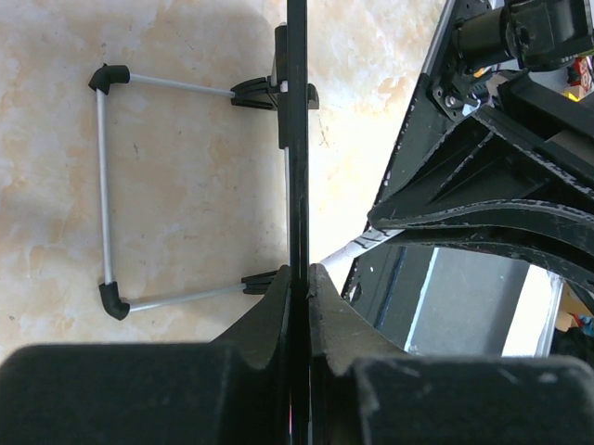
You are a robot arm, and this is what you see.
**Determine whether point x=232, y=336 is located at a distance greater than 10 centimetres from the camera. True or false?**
False.

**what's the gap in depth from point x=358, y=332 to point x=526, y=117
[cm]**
10.4

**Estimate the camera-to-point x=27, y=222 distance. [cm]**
22.8

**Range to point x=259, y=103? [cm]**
31.9

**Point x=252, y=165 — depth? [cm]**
32.3

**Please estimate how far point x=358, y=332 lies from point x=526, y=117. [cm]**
15.9

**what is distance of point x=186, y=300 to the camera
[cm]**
29.1

